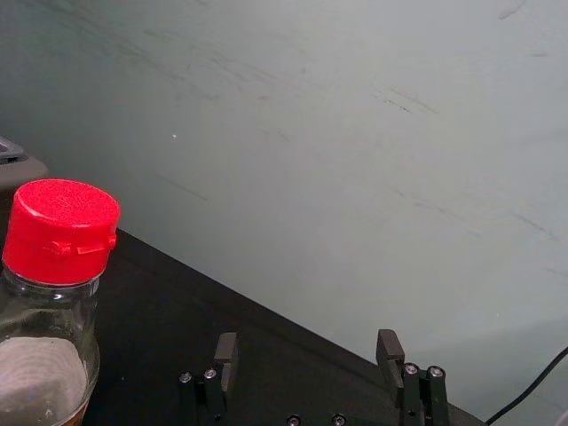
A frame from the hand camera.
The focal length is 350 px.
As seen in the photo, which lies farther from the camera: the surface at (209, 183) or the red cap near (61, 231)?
The surface at (209, 183)
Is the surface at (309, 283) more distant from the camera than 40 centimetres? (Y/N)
Y
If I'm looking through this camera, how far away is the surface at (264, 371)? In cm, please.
Around 32.0 centimetres
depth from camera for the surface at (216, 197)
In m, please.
Around 0.681 metres
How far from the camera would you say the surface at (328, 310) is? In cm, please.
Around 70.6 centimetres
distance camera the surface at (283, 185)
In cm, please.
Around 64.6 centimetres
